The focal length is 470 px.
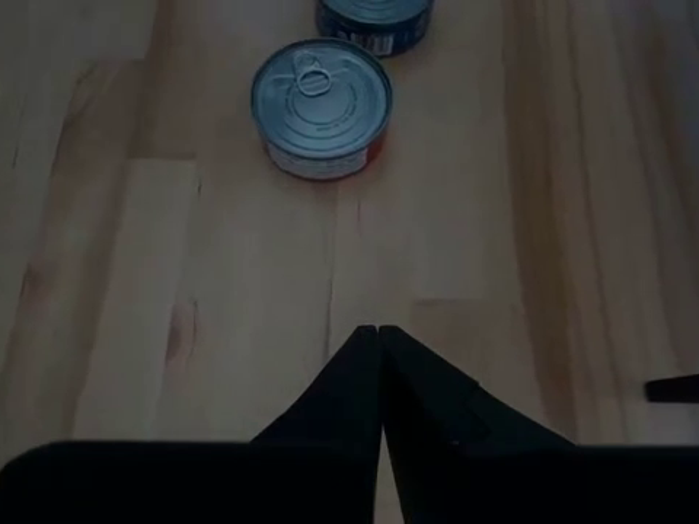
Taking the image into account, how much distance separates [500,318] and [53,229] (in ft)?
0.911

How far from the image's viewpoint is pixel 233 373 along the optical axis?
0.867 feet

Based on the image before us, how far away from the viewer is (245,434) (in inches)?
10.03

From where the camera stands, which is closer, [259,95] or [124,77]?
[259,95]

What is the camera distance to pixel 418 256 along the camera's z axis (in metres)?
0.290

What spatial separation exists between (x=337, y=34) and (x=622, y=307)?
0.824 feet

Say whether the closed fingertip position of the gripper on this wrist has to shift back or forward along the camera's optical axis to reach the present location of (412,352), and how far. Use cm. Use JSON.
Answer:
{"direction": "back", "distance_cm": 2.1}

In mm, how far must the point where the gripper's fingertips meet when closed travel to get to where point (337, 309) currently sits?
170

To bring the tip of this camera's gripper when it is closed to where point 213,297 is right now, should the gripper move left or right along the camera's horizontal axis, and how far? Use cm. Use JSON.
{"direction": "left", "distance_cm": 8.7}

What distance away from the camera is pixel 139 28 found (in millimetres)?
334

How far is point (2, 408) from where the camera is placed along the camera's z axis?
0.253 m

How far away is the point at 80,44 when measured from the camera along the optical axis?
32.8 centimetres

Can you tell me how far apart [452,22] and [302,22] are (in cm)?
10.9

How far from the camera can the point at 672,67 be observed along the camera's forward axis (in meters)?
0.342

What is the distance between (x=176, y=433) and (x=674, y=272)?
0.308 m

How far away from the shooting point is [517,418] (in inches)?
2.53

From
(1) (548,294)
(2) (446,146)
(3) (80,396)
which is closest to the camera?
(3) (80,396)

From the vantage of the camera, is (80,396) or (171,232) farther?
(171,232)

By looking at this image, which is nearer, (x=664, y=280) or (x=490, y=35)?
(x=664, y=280)

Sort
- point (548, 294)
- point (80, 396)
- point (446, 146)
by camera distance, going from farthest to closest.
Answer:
point (446, 146), point (548, 294), point (80, 396)

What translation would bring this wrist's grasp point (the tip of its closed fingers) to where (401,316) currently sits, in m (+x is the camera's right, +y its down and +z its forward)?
(0.023, 0.013, 0.169)

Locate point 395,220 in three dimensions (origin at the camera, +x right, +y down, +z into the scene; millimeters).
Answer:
(28, -26, 297)

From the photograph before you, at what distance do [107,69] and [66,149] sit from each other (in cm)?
6.6

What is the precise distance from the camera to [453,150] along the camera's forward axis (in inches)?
12.36

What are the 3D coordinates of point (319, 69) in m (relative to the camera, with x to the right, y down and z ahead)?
(-0.018, -0.118, 0.290)

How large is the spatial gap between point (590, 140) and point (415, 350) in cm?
29.0

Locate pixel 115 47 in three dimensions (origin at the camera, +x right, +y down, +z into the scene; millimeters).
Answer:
(-166, -152, 328)
